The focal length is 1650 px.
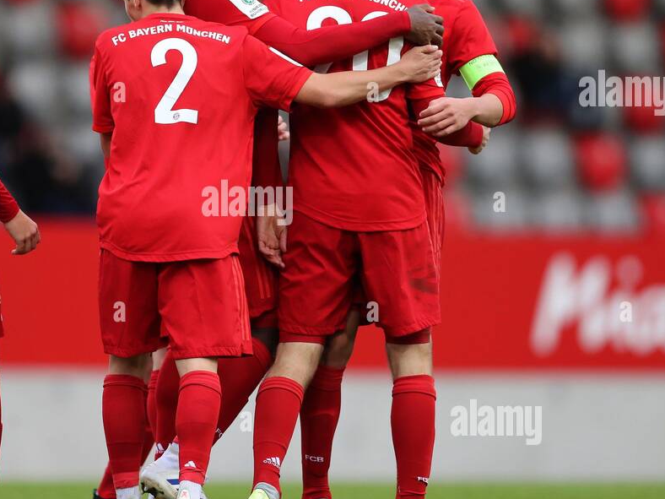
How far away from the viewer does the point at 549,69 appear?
13.5 metres

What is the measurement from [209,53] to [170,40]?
12 centimetres

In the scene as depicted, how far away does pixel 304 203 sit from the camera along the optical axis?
5.31 m

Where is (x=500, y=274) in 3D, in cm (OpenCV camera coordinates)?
(100, 15, 993)

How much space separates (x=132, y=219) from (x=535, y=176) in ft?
28.8

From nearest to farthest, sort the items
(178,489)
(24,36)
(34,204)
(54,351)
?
(178,489)
(54,351)
(34,204)
(24,36)

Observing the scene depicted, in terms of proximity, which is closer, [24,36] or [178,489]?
[178,489]

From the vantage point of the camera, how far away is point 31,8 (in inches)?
521

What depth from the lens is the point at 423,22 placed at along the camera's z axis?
516 centimetres

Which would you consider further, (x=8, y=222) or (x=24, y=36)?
(x=24, y=36)

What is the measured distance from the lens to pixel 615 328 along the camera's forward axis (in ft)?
32.7

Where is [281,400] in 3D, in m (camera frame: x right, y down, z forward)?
(-0.16, 0.47, 5.18)

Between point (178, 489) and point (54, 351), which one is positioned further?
point (54, 351)

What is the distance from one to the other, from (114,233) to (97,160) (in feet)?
23.0

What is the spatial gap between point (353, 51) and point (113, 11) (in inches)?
331

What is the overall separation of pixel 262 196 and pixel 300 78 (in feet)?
1.61

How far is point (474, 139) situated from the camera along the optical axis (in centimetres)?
540

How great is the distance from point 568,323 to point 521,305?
0.30m

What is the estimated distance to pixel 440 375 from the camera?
31.8ft

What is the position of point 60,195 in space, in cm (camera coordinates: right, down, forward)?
(-184, -36, 1105)

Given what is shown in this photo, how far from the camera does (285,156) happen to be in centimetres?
1038

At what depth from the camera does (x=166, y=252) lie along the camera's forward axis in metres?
4.96

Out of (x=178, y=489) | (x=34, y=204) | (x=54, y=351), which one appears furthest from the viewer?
(x=34, y=204)
